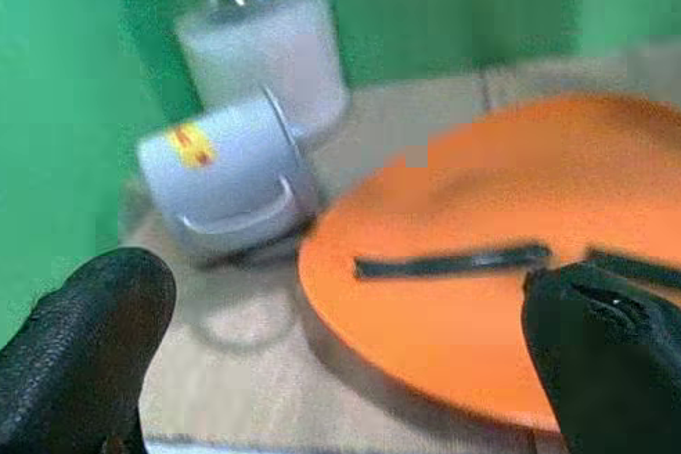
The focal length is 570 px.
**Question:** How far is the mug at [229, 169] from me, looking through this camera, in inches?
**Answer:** Close to 11.9 inches.

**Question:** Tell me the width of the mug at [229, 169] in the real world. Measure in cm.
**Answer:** It's about 8.3 centimetres across.

